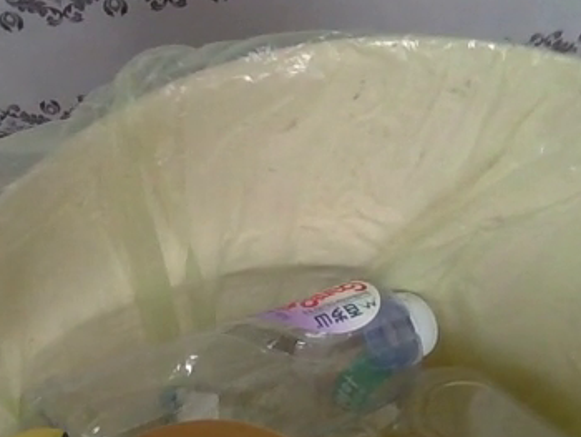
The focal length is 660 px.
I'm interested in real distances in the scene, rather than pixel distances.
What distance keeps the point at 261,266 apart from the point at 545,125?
0.405ft

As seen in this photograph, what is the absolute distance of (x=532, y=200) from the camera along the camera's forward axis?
227mm

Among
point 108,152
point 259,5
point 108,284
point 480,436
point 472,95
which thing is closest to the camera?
point 108,152

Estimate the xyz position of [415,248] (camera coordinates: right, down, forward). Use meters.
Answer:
(0.050, 0.012, 0.271)

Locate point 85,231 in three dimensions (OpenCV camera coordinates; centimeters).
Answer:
(-6.3, 0.4, 19.4)

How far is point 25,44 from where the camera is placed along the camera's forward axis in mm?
366

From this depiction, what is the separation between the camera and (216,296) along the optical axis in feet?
0.919

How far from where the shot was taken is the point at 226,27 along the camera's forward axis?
387 millimetres

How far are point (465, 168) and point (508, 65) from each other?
45mm

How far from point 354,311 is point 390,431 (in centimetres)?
7.2

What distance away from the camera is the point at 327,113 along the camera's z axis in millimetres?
206

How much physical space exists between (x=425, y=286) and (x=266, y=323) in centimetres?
7.0

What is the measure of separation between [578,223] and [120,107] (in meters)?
0.151

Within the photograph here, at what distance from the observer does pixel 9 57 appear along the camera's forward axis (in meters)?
0.370

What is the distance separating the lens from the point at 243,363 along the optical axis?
11.70 inches

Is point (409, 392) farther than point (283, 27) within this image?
No

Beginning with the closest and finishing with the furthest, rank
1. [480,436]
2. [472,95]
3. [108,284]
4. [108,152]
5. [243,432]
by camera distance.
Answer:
[243,432] < [108,152] < [472,95] < [108,284] < [480,436]

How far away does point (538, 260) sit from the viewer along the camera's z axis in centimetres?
24.6

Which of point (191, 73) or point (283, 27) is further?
point (283, 27)

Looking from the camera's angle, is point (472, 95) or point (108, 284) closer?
point (472, 95)

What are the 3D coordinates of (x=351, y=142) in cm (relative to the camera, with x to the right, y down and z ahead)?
(1.9, -2.5, 22.0)

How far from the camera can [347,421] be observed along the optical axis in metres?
0.309

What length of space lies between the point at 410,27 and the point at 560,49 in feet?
0.377
